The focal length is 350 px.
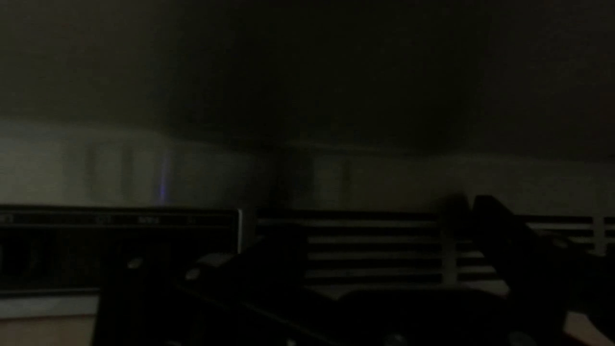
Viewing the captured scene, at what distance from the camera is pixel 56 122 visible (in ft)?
0.388

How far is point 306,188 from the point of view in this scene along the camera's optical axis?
142mm

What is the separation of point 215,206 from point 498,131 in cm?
11.3

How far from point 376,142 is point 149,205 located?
0.091m

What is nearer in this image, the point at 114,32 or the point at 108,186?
the point at 114,32

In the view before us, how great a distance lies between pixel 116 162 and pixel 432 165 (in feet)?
0.417

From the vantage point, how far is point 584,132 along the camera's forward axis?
0.139m

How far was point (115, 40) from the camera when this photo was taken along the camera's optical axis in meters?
0.082

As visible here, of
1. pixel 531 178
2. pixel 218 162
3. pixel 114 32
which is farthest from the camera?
pixel 531 178

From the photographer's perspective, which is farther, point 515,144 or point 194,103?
point 515,144

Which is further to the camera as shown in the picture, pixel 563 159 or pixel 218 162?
pixel 563 159

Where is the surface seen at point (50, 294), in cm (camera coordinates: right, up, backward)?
(-8.7, -4.0, -11.8)

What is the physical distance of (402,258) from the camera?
151 mm

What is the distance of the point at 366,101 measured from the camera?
0.112 meters

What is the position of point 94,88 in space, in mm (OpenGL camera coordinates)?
(-62, 25, -101)

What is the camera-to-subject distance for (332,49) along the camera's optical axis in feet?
0.282

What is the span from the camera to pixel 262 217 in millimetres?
137

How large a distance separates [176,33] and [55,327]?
0.108 meters

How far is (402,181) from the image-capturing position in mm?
153

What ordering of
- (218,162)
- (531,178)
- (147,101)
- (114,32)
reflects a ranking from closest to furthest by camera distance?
(114,32)
(147,101)
(218,162)
(531,178)

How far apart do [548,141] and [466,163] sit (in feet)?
0.107

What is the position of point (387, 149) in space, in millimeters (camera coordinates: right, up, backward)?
(33, 10, -150)

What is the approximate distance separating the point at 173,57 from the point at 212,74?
11mm
